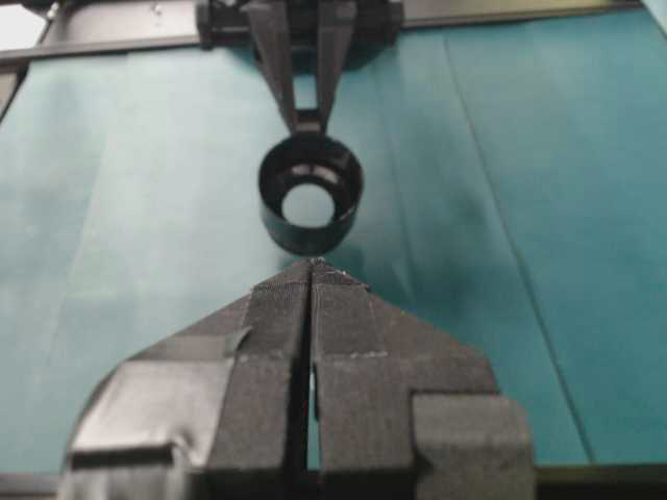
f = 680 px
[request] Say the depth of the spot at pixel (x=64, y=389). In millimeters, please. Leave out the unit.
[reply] 434
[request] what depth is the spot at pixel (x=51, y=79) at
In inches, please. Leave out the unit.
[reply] 28.0
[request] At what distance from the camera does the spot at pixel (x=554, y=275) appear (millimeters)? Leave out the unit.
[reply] 479
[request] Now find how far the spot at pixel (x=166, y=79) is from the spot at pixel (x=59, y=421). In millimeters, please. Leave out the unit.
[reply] 399
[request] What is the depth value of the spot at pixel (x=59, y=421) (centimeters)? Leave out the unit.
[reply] 41.7
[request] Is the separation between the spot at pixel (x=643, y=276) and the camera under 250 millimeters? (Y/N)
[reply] N
